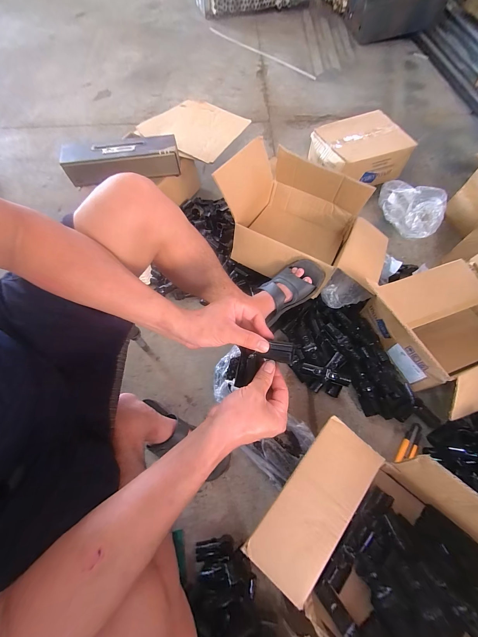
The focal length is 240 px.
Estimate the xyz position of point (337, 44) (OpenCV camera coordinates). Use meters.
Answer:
(0.755, -2.108, 1.852)

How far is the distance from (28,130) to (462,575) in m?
2.29

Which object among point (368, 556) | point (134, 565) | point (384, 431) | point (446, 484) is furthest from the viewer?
point (384, 431)

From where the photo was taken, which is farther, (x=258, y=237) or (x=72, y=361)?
(x=258, y=237)

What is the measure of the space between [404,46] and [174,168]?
2.20m

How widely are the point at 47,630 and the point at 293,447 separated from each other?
52.1 cm

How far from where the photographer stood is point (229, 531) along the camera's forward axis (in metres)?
0.55

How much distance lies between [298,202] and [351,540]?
3.102ft

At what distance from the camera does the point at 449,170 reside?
1157 millimetres

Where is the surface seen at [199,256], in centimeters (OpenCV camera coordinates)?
(-7.9, -12.5, 48.3)

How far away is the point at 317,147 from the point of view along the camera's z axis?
1.02 meters

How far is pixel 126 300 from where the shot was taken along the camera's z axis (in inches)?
13.34

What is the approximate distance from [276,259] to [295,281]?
0.298 ft

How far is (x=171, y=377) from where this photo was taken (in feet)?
2.34

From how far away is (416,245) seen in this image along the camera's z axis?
0.91 metres

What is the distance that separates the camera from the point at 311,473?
48.6cm

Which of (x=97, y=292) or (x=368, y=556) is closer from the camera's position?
(x=97, y=292)

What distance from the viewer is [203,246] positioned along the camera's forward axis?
491 mm

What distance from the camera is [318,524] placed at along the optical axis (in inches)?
18.17

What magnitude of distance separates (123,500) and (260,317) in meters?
0.28

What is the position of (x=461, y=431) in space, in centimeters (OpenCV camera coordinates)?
(56.4, 28.7, 61.1)

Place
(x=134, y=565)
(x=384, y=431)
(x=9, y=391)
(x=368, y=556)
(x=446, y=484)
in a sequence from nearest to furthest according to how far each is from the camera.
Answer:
1. (x=134, y=565)
2. (x=9, y=391)
3. (x=446, y=484)
4. (x=368, y=556)
5. (x=384, y=431)

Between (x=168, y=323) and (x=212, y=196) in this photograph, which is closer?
(x=168, y=323)
